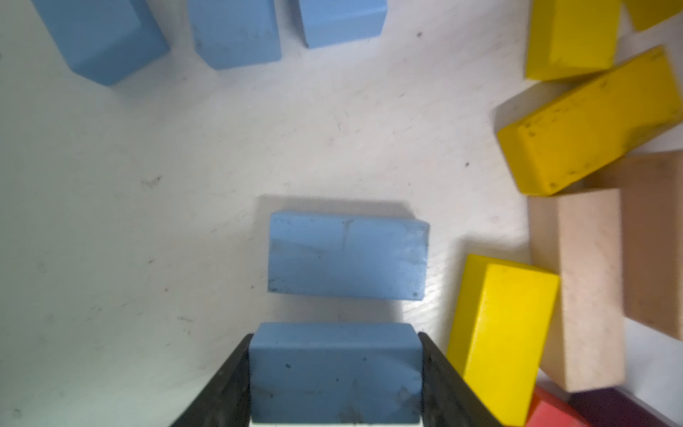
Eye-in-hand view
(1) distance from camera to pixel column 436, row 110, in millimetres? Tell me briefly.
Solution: In camera coordinates, pixel column 436, row 110 has a depth of 99 millimetres.
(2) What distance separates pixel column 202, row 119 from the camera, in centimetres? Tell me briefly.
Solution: The range from the camera to pixel column 202, row 119 is 9.9 centimetres.
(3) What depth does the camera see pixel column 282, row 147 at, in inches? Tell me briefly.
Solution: In camera coordinates, pixel column 282, row 147 has a depth of 3.9 inches.
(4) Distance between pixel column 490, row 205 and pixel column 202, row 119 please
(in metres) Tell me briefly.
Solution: Pixel column 202, row 119 lies at a distance from pixel column 490, row 205 of about 0.126 metres.
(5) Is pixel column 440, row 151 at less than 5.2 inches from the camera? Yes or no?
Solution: yes
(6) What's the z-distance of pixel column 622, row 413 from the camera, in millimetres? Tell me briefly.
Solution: From the viewpoint of this photo, pixel column 622, row 413 is 95 millimetres away.
